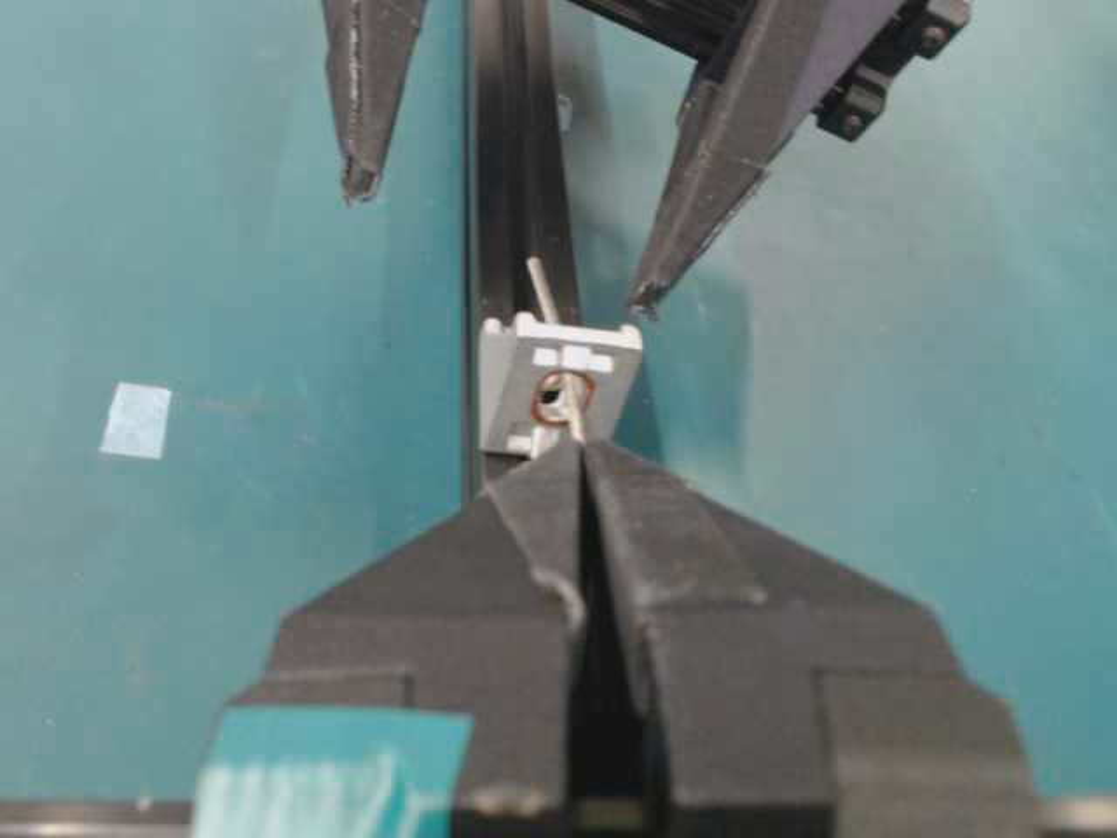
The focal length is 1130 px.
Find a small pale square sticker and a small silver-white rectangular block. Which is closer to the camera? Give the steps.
Small pale square sticker: at (137, 411), depth ≈ 21.8 cm
Small silver-white rectangular block: at (526, 357), depth ≈ 16.7 cm
Compare the depths: 16.7 < 21.8
Closer: small silver-white rectangular block
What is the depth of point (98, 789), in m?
0.171
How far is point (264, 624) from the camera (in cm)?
19.5
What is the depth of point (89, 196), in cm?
25.3
